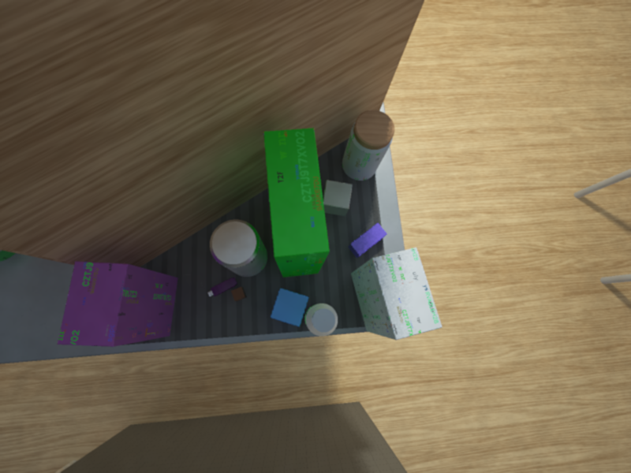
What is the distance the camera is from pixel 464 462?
1.169m

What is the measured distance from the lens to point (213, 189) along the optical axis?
459 millimetres

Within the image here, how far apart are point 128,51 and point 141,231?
0.888 feet

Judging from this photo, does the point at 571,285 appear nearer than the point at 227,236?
No

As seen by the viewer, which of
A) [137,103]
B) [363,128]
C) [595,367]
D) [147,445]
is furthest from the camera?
[595,367]

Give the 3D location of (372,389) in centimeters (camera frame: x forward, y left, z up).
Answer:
(120.9, -21.4, -57.2)

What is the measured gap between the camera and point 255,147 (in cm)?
43.0

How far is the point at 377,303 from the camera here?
417mm

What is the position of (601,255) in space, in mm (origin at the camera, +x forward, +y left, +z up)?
(1377, -1221, -79)

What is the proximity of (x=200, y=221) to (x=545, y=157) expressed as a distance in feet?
5.220

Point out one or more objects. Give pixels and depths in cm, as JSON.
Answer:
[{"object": "block", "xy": [238, 294], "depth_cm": 51.5}, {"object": "box", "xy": [367, 240], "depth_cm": 53.7}]

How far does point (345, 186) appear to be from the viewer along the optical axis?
1.764 feet

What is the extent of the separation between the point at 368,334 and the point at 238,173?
38.26 inches

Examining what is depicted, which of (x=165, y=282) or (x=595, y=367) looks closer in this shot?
(x=165, y=282)

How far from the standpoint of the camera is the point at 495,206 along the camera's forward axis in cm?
140.2

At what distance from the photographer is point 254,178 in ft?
1.672

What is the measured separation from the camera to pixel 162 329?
0.484 metres

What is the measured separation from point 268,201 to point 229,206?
0.068m
